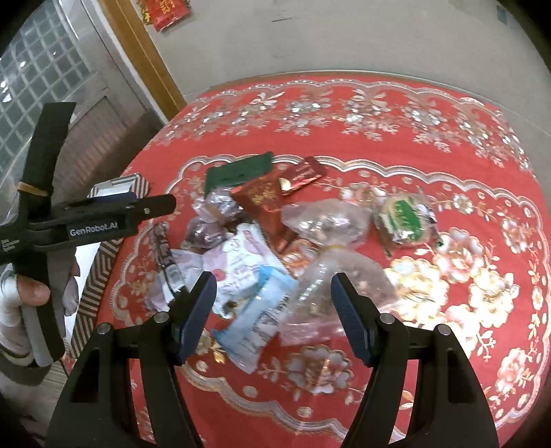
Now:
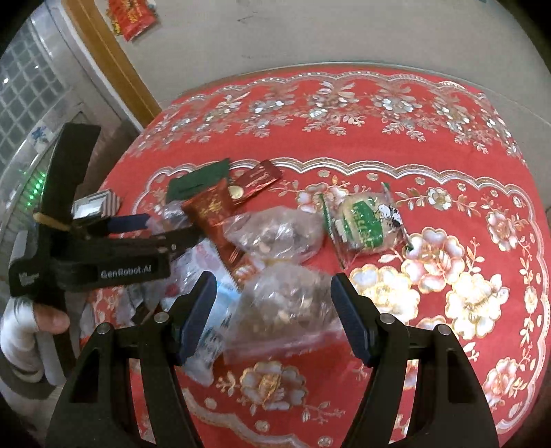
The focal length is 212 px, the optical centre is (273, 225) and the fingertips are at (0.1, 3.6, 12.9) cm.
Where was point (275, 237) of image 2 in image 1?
[333, 225]
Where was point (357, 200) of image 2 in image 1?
[398, 199]
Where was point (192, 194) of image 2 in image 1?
[236, 182]
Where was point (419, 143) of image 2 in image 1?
[446, 153]
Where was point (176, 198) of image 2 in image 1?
[218, 186]
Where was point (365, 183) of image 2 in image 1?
[401, 186]
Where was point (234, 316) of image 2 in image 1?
[290, 299]
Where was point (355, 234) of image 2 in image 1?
[399, 227]
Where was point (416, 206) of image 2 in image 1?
[444, 209]
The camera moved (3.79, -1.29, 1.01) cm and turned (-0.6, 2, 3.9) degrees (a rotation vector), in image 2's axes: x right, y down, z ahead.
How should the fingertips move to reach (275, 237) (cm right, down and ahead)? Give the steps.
In image 1: (333, 225)
Lens distortion: small
Without the rotation = (333, 225) rotated by (0.6, -2, -3.9) degrees = (325, 219)
Shift in x = 325 - 275 = 50 px
Pixels from centre = 325 - 273 = 52 px
Depth = (focal length * move right - pixels from centre * move ahead) / shift = (212 * 3.79 - 52 * 1.01) / 50 = (803.48 - 52.52) / 50 = 750.96 / 50 = 15.0 cm
Right of the camera = (x - centre x) * depth / focal length = (275 - 273) * 15.0 / 212 = 0.1 cm
Down from the camera = (y - centre y) * depth / focal length = (237 - 225) * 15.0 / 212 = 0.8 cm
Offset = (right, down, depth) - fingertips = (0.1, 0.8, 15.0) - (0.1, 3.6, 12.9) = (0.0, -2.8, 2.1) cm
If I closed now, would that point be between the fingertips? no
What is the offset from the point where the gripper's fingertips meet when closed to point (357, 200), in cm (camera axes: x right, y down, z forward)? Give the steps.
In image 1: (398, 199)
Lens distortion: too large to triangulate
Depth: about 15.9 cm
Right of the camera: about 6.7 cm
Down from the camera: about -2.0 cm
Offset = (right, down, depth) - fingertips = (6.7, -2.0, 15.9) - (0.1, 3.6, 12.9) = (6.6, -5.6, 3.0) cm
If I closed now, would that point be between the fingertips? no
